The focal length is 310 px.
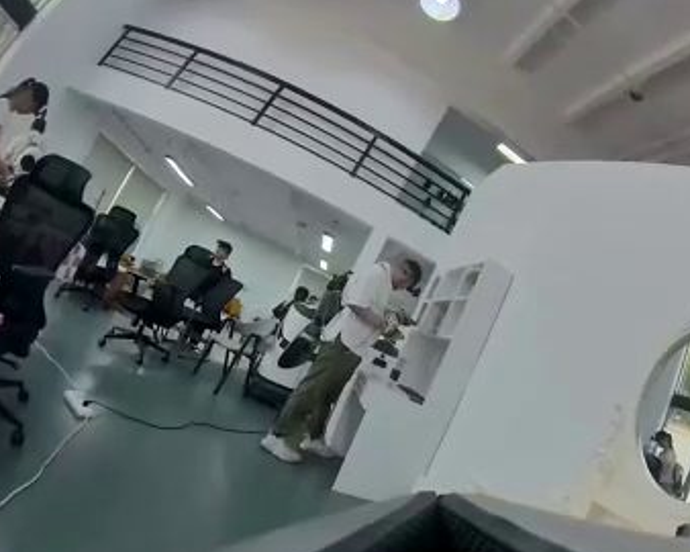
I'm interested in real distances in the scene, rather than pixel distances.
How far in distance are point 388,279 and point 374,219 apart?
7.362 ft

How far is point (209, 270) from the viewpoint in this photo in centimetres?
318.3

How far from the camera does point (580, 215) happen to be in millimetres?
1622

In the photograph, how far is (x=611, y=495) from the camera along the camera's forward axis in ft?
1.897

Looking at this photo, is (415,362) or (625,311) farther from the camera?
(415,362)

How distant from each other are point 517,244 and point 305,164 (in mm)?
3020

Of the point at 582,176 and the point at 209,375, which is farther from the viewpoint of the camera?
the point at 209,375

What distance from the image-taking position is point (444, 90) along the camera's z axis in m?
4.805

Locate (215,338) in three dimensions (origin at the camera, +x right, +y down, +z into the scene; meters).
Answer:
(-1.267, 0.556, 2.985)

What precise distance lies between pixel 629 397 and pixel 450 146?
6078 millimetres

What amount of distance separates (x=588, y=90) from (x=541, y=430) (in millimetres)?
6178

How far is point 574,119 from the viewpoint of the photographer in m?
4.664

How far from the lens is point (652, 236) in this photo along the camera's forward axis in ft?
3.256

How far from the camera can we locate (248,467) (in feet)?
5.566

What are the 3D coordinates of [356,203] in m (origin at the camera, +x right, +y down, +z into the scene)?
(0.132, -0.979, 4.273)

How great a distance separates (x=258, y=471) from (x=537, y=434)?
163.7 cm

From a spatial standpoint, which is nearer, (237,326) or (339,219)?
(237,326)

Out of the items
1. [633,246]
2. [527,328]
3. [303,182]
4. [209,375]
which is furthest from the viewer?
[303,182]

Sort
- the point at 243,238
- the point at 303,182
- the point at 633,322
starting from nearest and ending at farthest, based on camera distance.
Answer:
the point at 633,322
the point at 303,182
the point at 243,238

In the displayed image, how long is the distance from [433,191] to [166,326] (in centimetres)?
404.7

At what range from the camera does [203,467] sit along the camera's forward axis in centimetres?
150.8

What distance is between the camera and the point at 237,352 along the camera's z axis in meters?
2.807

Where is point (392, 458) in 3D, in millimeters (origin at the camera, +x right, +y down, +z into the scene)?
(269, 1213, 1806)
